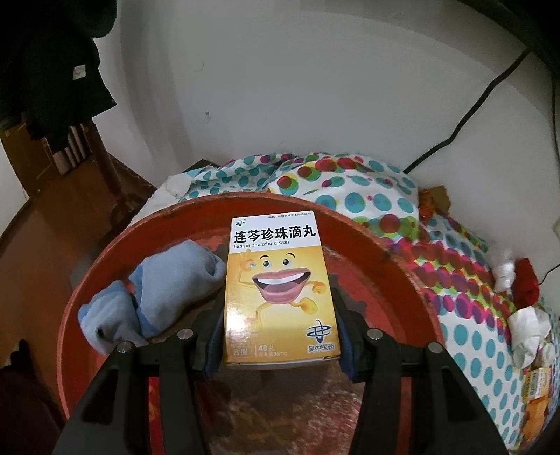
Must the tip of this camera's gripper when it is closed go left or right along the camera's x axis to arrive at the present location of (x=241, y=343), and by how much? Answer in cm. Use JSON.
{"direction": "left", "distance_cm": 1.7}

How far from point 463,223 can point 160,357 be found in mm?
409

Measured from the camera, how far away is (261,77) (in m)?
0.31

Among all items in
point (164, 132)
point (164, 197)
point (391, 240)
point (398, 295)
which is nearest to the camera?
point (398, 295)

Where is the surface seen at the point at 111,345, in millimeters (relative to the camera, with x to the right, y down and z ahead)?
(-119, 77, 105)

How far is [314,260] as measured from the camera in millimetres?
106

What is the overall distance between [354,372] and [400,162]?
1.038ft

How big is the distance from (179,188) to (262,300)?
0.46 metres

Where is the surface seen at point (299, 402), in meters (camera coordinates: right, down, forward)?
(0.015, 0.126, 0.129)

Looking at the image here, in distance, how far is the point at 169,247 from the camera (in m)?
0.20

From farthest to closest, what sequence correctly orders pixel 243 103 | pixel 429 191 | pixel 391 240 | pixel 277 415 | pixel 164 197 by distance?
pixel 164 197 → pixel 243 103 → pixel 429 191 → pixel 391 240 → pixel 277 415

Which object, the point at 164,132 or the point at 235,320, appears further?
the point at 164,132

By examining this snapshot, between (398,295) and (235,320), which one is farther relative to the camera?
(398,295)

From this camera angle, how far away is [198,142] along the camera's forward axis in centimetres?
54.4

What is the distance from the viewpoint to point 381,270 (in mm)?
179

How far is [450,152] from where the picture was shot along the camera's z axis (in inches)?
8.46

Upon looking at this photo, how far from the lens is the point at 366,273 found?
0.633 feet

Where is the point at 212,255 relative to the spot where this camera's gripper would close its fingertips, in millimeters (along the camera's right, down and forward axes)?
(-54, -22, 37)

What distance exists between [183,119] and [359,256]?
0.59 m

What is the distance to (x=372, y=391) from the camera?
0.155ft

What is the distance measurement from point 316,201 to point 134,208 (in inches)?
35.29

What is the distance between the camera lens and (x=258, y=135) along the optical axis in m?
0.41

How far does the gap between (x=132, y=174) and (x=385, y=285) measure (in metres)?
1.51

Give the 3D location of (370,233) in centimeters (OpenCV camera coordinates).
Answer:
(8.2, -0.3, 18.2)

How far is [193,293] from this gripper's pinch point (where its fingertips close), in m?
0.07

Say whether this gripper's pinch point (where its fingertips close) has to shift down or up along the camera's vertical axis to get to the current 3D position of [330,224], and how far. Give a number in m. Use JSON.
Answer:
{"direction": "up", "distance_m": 0.049}

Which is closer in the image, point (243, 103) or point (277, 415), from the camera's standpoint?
point (277, 415)
